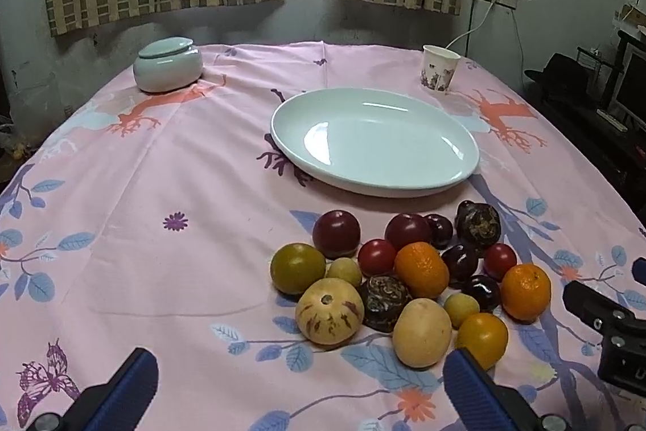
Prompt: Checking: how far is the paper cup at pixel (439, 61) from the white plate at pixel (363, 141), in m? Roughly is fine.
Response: 0.27 metres

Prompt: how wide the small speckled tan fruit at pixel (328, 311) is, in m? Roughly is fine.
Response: 0.04 metres

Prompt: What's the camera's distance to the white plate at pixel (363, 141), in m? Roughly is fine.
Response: 0.42 metres

